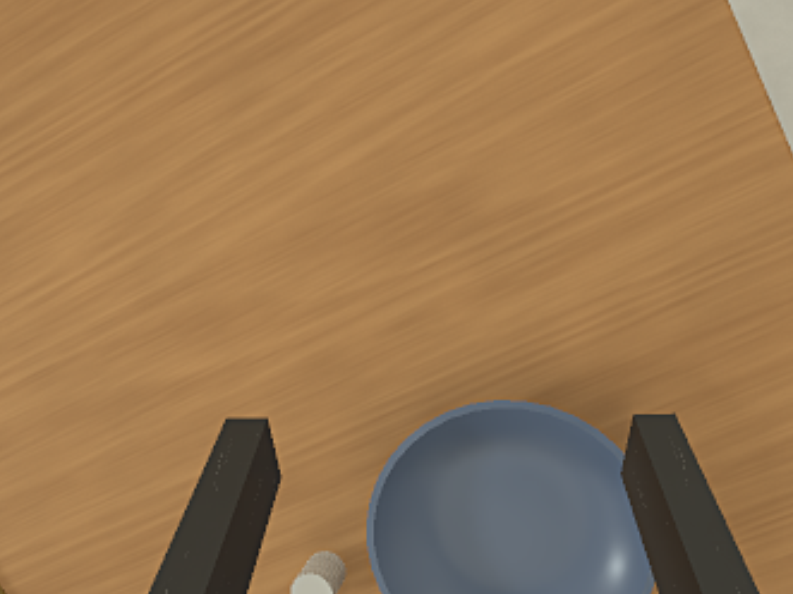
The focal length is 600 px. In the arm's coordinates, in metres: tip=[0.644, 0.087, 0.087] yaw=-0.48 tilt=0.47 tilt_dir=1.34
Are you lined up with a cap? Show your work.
Cap: pixel (317, 583)
Going straight down, the gripper lands at: (488, 346)
Offset right in the picture: about -0.071 m
Offset up in the picture: about -0.098 m
Picture right, in the arm's axes = (cos(yaw), sin(yaw)) = (cos(-0.48), sin(-0.48)) = (0.887, -0.462)
Picture up, in the arm's axes = (-sin(yaw), cos(yaw)) = (0.462, 0.887)
Move = offset right * picture right + offset up * picture up = -0.071 * (0.887, -0.462) + (-0.098) * (0.462, 0.887) = (-0.108, -0.054) m
Goal = tip + move = (0.644, 0.087) + (-0.108, -0.054) = (0.536, 0.033) m
Length of the move = sqrt((-0.108)^2 + (-0.054)^2) = 0.121 m
Lined up (within 0.02 m)? 0.121 >= 0.02, so no
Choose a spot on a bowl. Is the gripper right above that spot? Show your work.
Bowl: pixel (509, 540)
Going straight down, the gripper lands at: (488, 346)
Offset right in the picture: about 0.009 m
Offset up in the picture: about -0.082 m
Picture right, in the arm's axes = (cos(yaw), sin(yaw)) = (cos(-0.48), sin(-0.48)) = (0.887, -0.462)
Picture up, in the arm's axes = (-sin(yaw), cos(yaw)) = (0.462, 0.887)
Move = offset right * picture right + offset up * picture up = 0.009 * (0.887, -0.462) + (-0.082) * (0.462, 0.887) = (-0.030, -0.077) m
Goal = tip + move = (0.644, 0.087) + (-0.030, -0.077) = (0.614, 0.010) m
Length of the move = sqrt((-0.030)^2 + (-0.077)^2) = 0.083 m
Lined up (within 0.02 m)? 0.083 >= 0.02, so no
